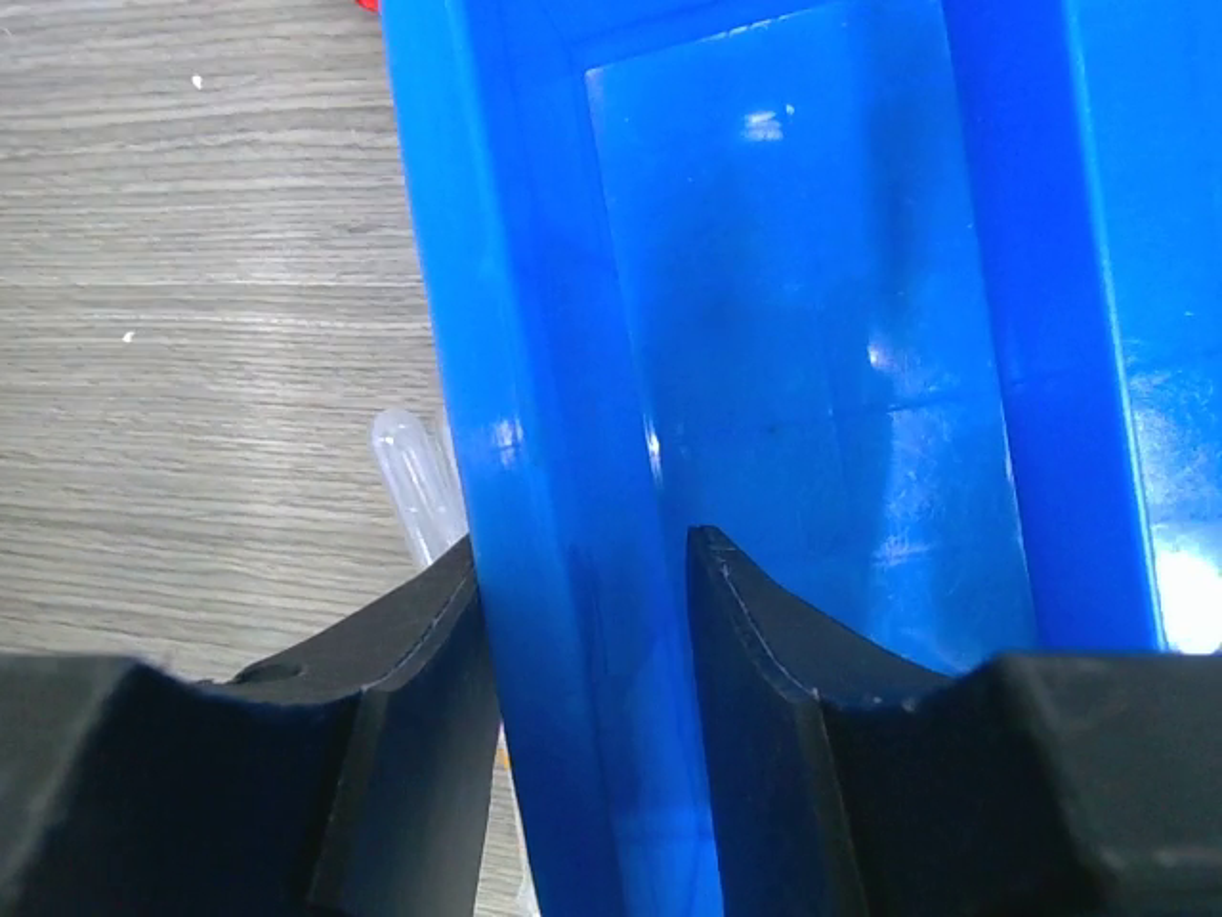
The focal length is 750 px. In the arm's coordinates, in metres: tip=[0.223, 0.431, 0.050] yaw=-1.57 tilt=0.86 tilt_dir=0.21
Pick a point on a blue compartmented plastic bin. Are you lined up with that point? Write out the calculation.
Blue compartmented plastic bin: at (842, 281)
Spot straight below the gripper: (599, 548)
Error right in the image ≈ 0.047 m
Error up in the image ≈ 0.055 m
Image right, in the arm's axes = (cos(yaw), sin(yaw)) = (cos(-1.57), sin(-1.57)) = (0.001, -1.000)
Image up, in the arm's axes = (-sin(yaw), cos(yaw)) = (1.000, 0.001)
Move = error right × image right + error up × image up = 0.047 × (0.001, -1.000) + 0.055 × (1.000, 0.001) = (0.055, -0.047) m
Target = tip + move = (0.223, 0.431) + (0.055, -0.047) = (0.278, 0.384) m
Length of the move = √(0.055² + (-0.047)²) = 0.072 m
Lined up (within 0.02 m)? 0.072 ≥ 0.02, so no
